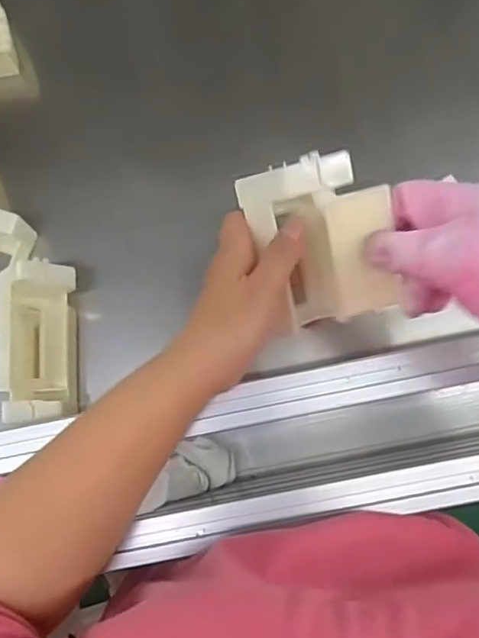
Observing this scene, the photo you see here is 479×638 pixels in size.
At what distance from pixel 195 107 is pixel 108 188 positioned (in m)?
0.114

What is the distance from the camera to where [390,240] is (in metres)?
0.316

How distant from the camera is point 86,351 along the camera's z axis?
543mm

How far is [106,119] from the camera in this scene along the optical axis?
0.537 metres

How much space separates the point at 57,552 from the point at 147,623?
0.241 ft

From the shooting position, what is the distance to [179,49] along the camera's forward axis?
550 millimetres

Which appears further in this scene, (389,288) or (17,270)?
(17,270)

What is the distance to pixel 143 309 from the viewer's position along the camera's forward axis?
0.564 meters

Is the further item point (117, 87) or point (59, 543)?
point (117, 87)

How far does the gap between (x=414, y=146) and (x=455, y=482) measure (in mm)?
327

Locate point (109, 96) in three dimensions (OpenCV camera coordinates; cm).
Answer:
(-12.0, -20.4, 53.4)

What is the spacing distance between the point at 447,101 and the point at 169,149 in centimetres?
26.7

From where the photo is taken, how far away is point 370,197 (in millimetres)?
328

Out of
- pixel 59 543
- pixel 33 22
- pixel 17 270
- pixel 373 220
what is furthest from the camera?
pixel 33 22

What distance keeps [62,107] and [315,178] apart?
0.321 meters

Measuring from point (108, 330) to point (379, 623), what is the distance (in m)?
0.385

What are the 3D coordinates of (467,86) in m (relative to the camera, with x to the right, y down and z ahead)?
(0.213, -0.218, 0.574)

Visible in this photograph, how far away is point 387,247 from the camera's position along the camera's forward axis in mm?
318

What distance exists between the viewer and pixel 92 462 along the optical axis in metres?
0.288

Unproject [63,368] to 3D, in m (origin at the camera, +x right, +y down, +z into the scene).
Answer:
(-0.148, 0.042, 0.470)

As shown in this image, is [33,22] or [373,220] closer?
[373,220]

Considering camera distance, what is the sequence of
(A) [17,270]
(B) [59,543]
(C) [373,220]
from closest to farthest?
(B) [59,543], (C) [373,220], (A) [17,270]

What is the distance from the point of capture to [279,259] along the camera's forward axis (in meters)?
0.327
